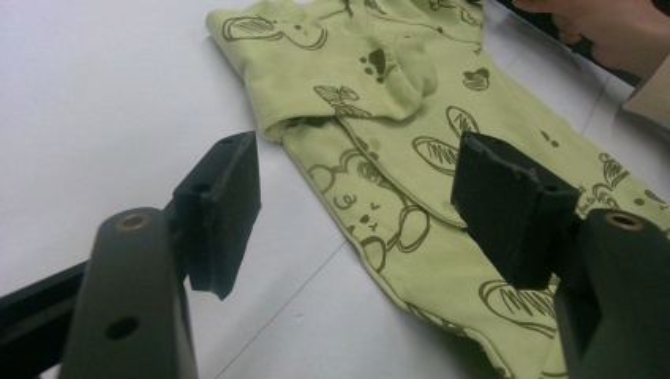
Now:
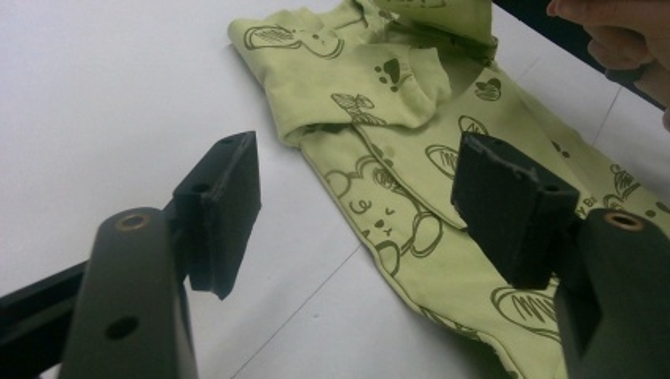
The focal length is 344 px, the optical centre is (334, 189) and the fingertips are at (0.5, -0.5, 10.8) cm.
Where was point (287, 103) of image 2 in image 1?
[268, 96]
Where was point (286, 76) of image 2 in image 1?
[267, 68]
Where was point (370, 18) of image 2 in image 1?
[355, 7]
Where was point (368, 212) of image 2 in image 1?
[353, 207]
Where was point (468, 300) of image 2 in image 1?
[455, 295]
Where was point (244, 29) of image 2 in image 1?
[222, 20]
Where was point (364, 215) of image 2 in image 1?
[348, 210]
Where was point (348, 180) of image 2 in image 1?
[332, 175]
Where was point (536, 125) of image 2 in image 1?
[525, 115]
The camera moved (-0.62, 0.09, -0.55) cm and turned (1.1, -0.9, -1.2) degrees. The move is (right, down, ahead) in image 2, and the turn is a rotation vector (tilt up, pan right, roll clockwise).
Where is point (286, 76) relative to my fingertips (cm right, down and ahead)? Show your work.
In image 1: (267, 68)
Lens distortion: small
Without the rotation = (267, 68) rotated by (-1.1, 0.9, 1.2) degrees = (275, 74)
Parallax in x = 275 - 286 = -11 px
Pixels from centre = 275 - 334 = -59 px
Depth = (focal length × move right - pixels from centre × move ahead) / parallax = (344 × (-0.62) - (-59) × (-0.55)) / (-11) = (-213.28 - 32.45) / (-11) = -245.73 / (-11) = 22.3 cm
Right of the camera = (x - centre x) × depth / focal length = (286 - 334) × 22.3 / 344 = -3.1 cm
Down from the camera = (y - centre y) × depth / focal length = (76 - 189) × 22.3 / 344 = -7.3 cm
Offset = (right, down, depth) - fingertips = (-3.1, -7.3, 22.3) - (0.5, -0.5, 10.8) = (-3.6, -6.8, 11.5) cm
Is that point where the fingertips would close? no
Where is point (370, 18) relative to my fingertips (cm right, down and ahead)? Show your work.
In image 1: (355, 7)
Lens distortion: small
Without the rotation = (355, 7) rotated by (-1.1, 0.9, 1.2) degrees = (364, 16)
Parallax in x = 364 - 370 = -6 px, too small to triangulate
Estimated depth ≈ 32.0 cm
Right of the camera ≈ 3.3 cm
Down from the camera ≈ -16.1 cm
Offset = (right, down, depth) - fingertips = (3.3, -16.1, 32.0) - (0.5, -0.5, 10.8) = (2.8, -15.6, 21.2) cm
Is that point where the fingertips would close? no
